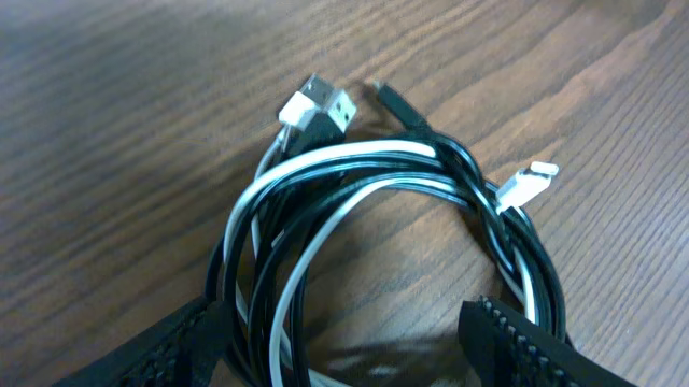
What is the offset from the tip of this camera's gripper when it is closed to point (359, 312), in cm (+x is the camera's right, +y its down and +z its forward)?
(0.5, 1.2, 3.9)

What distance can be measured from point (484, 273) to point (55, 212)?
16.6 cm

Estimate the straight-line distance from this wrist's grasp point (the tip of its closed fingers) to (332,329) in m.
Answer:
0.04

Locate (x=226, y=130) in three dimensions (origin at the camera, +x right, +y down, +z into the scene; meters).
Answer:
(-0.049, -0.026, 0.143)

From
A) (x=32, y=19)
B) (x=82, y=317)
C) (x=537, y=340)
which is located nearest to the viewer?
(x=537, y=340)

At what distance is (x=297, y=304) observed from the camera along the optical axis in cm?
11.3

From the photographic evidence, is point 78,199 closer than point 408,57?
Yes

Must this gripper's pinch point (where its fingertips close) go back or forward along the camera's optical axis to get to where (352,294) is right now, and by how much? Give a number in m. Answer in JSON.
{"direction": "forward", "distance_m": 0.040}

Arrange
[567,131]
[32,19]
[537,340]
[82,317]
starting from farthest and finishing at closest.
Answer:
[567,131], [32,19], [82,317], [537,340]

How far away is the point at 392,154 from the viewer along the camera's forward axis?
0.415ft

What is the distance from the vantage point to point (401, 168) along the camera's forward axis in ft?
0.42

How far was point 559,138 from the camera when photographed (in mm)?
173

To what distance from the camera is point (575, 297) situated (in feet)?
0.50

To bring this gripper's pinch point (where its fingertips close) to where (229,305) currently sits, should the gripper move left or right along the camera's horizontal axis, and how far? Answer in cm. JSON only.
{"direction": "left", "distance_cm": 3.7}

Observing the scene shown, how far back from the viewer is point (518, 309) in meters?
0.15

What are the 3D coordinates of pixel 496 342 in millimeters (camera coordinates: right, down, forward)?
(36, 36, 83)

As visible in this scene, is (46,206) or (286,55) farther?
(286,55)

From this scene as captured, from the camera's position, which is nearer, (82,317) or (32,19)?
(82,317)

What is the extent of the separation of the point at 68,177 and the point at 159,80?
0.05 m

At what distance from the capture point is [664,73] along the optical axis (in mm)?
198

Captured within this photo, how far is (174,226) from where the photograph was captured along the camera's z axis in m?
0.13

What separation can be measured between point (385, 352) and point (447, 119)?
4.12 inches

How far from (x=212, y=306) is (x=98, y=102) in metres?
0.10

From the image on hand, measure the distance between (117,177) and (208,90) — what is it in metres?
0.05

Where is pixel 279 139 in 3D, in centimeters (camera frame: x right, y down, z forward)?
(-2.8, -2.2, 14.3)

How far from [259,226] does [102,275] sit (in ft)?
0.19

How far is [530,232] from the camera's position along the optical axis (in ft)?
0.45
